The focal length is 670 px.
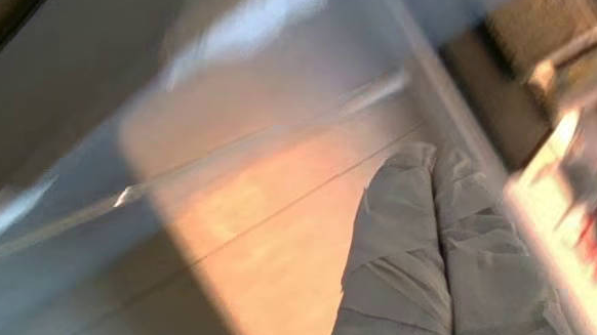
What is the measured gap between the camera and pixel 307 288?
5.477ft

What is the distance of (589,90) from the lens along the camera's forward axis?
3.613 feet

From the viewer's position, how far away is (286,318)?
64.89 inches

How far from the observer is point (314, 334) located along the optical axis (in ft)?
5.556

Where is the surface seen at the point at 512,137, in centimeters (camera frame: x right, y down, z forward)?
(31.8, -4.6, 99.5)

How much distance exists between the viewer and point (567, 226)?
3.344 ft

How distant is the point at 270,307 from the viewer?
1.605 m

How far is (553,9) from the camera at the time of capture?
3.368 feet

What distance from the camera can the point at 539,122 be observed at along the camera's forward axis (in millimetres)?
1115

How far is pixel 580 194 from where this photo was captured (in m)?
1.094
